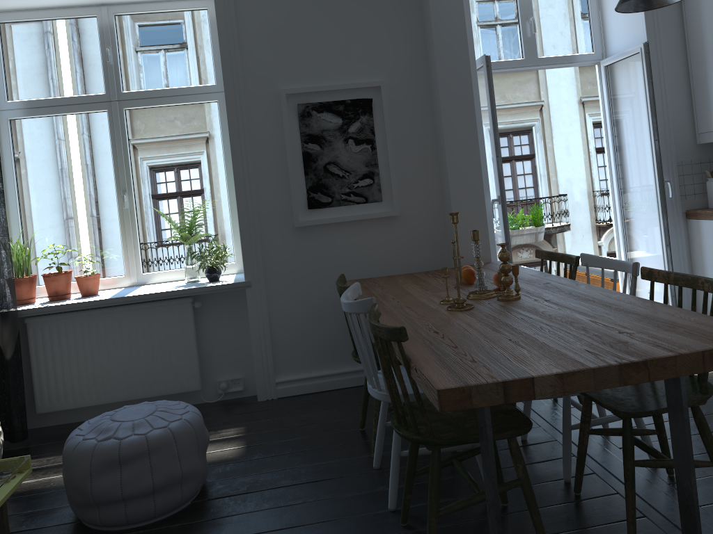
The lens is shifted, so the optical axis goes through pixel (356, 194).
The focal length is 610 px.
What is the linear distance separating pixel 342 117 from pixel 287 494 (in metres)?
2.27

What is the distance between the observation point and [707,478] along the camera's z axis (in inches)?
93.4

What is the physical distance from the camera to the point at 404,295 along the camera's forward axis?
10.1ft

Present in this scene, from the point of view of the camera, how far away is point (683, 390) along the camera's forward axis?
178 cm

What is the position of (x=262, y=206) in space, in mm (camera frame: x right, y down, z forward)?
(-605, 82, 3930)

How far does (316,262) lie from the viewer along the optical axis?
13.0ft

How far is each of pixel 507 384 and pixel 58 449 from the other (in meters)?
2.91

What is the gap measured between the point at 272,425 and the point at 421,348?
177 centimetres

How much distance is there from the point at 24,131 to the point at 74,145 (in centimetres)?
34

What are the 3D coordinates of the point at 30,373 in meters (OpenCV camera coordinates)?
(-2.04, 1.12, 3.84)

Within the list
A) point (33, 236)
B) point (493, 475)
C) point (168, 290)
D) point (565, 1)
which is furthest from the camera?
point (565, 1)

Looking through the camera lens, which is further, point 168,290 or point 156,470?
point 168,290

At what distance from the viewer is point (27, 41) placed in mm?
4219

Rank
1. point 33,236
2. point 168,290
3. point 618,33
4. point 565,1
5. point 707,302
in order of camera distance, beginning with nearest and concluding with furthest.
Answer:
1. point 707,302
2. point 168,290
3. point 33,236
4. point 618,33
5. point 565,1

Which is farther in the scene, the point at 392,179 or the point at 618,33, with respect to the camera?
the point at 618,33

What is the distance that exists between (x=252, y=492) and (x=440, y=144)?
91.2 inches

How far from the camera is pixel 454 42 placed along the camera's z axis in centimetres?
390

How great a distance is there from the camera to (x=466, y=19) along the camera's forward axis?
4095 millimetres

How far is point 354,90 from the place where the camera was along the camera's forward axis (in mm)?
4016

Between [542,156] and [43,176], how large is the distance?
10596mm

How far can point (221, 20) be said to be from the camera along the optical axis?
12.8ft

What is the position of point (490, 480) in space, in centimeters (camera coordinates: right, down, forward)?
(38, 81, 172)

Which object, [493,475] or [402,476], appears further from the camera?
[402,476]
